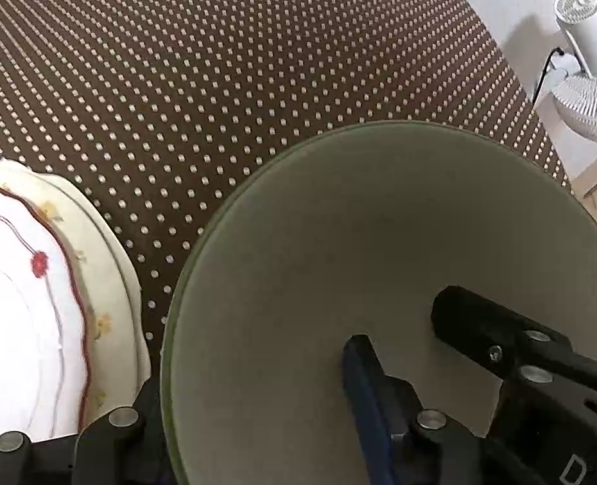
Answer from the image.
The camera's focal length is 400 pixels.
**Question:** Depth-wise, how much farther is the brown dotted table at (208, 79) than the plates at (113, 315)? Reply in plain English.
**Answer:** The distance from the camera to the brown dotted table at (208, 79) exceeds that to the plates at (113, 315) by 4.7 inches.

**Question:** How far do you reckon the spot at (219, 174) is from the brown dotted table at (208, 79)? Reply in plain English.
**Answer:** A straight line from the spot at (219, 174) to the brown dotted table at (208, 79) would be 3.4 inches long.

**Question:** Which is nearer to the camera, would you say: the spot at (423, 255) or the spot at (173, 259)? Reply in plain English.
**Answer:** The nearer to the camera, of the spot at (423, 255) and the spot at (173, 259), is the spot at (423, 255).

